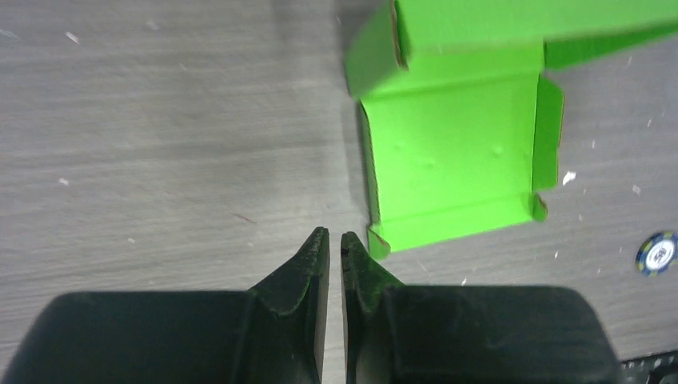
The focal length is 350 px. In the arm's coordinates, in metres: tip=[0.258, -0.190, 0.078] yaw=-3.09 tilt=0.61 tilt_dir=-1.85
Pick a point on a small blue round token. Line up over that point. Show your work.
Small blue round token: at (656, 258)
Going straight down, the gripper lands at: (311, 193)
Error right in the image ≈ 0.284 m
Error up in the image ≈ -0.073 m
Image right, in the arm's axes = (cos(yaw), sin(yaw)) = (cos(-3.09), sin(-3.09)) = (-0.999, -0.052)
Image up, in the arm's axes = (-sin(yaw), cos(yaw)) = (0.052, -0.999)
Move = error right × image right + error up × image up = 0.284 × (-0.999, -0.052) + (-0.073) × (0.052, -0.999) = (-0.288, 0.058) m
Target = tip + move = (0.258, -0.190) + (-0.288, 0.058) = (-0.030, -0.132) m
Length of the move = √((-0.288)² + 0.058²) = 0.294 m
Lined up before moving (within 0.02 m)? 0.294 ≥ 0.02, so no
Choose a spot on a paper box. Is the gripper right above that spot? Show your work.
Paper box: at (432, 107)
Going straight down, the gripper lands at: (311, 193)
Error right in the image ≈ 0.073 m
Error up in the image ≈ 0.050 m
Image right, in the arm's axes = (cos(yaw), sin(yaw)) = (cos(-3.09), sin(-3.09)) = (-0.999, -0.052)
Image up, in the arm's axes = (-sin(yaw), cos(yaw)) = (0.052, -0.999)
Move = error right × image right + error up × image up = 0.073 × (-0.999, -0.052) + 0.050 × (0.052, -0.999) = (-0.070, -0.054) m
Target = tip + move = (0.258, -0.190) + (-0.070, -0.054) = (0.188, -0.244) m
Length of the move = √((-0.070)² + (-0.054)²) = 0.088 m
Lined up (within 0.02 m)? 0.088 ≥ 0.02, so no
